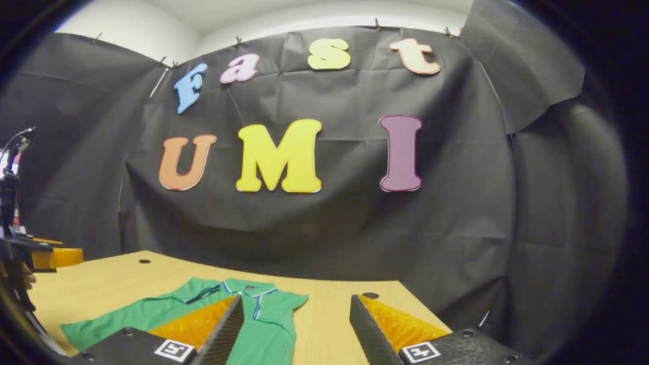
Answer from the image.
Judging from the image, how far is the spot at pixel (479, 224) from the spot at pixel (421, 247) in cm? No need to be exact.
25
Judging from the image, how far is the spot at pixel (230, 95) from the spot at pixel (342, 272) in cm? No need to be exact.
103
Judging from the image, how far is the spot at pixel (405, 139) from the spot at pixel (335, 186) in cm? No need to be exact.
32
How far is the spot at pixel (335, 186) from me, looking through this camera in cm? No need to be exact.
75
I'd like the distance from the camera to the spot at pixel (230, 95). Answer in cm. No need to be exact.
92
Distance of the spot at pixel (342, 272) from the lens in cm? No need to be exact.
74
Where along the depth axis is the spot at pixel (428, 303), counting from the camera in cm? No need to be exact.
62
